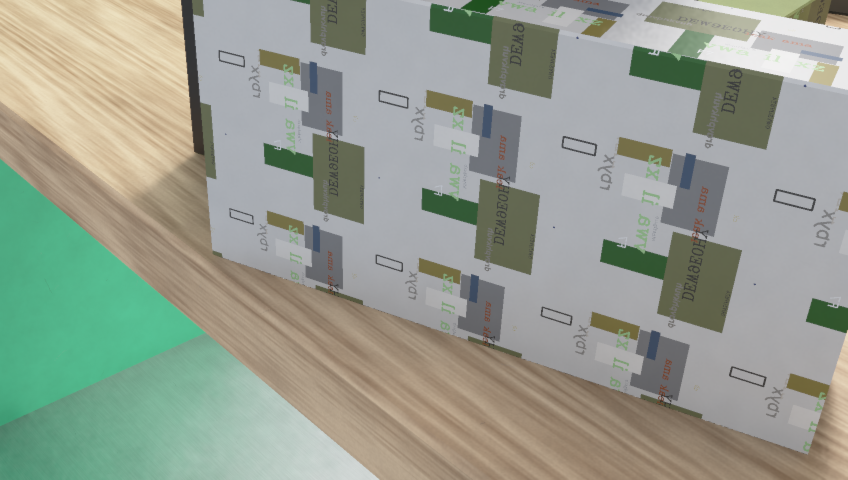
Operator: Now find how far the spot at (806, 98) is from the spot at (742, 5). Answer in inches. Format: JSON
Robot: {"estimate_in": 10.0}
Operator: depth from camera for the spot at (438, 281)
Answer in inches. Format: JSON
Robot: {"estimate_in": 11.4}
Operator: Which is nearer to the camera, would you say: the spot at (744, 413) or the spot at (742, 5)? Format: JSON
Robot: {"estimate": "spot at (744, 413)"}
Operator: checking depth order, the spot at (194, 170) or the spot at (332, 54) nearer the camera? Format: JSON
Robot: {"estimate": "spot at (332, 54)"}
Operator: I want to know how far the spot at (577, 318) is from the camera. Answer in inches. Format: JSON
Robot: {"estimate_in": 10.7}
